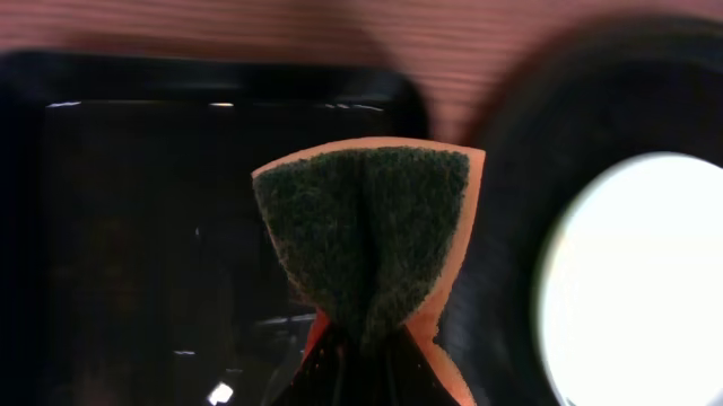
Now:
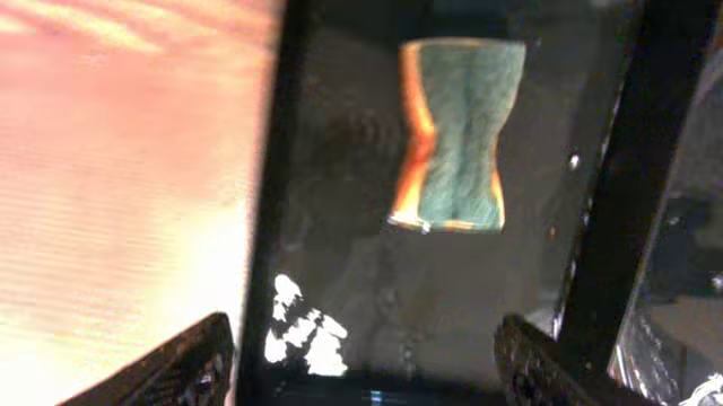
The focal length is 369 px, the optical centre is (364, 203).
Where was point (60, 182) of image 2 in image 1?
out of view
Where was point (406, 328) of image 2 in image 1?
out of view
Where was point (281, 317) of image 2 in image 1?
out of view
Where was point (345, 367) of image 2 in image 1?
out of view
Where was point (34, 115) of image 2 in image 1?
out of view
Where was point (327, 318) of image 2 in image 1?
out of view
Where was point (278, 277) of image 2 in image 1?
out of view
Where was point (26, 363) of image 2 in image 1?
out of view
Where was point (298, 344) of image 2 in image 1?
out of view
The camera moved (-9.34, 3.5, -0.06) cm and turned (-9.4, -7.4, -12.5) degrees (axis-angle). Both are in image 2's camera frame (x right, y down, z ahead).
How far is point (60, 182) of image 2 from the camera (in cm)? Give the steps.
In image 1: out of view, so can't triangulate
Depth by eye: about 18.7 cm
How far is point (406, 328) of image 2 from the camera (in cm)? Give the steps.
In image 1: out of view, so can't triangulate
Depth by eye: about 21.4 cm
